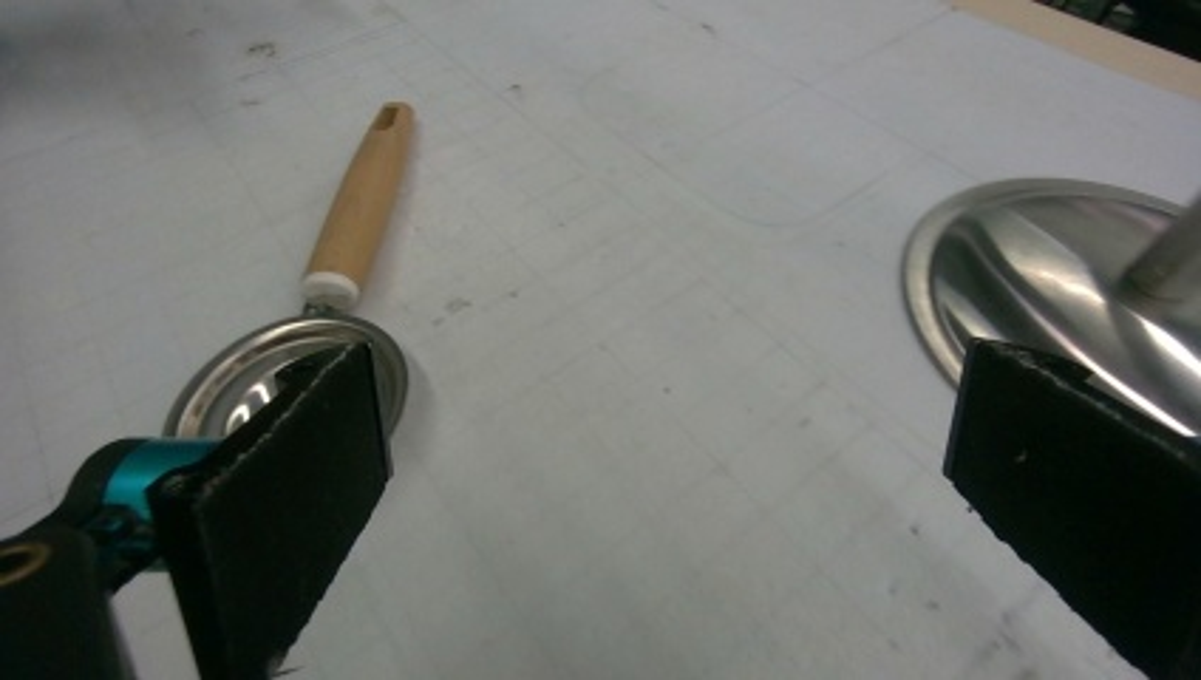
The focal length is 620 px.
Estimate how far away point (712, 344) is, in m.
0.21
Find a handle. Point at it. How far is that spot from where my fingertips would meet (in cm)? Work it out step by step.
Where the fingertips would meet: pixel (648, 375), depth ≈ 11.2 cm
Handle: pixel (361, 211), depth ≈ 23.5 cm
Ahead = object depth - fingertip depth = 23.5 - 11.2 = 12.3 cm
Right of the fingertips ≈ -10.0 cm
Down from the fingertips ≈ -5.6 cm
Distance = √(ahead² + right² + down²) = √(12.3² + (-10.0)² + (-5.6)²) = 16.8 cm
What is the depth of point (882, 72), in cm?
31.4
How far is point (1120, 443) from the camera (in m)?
0.06
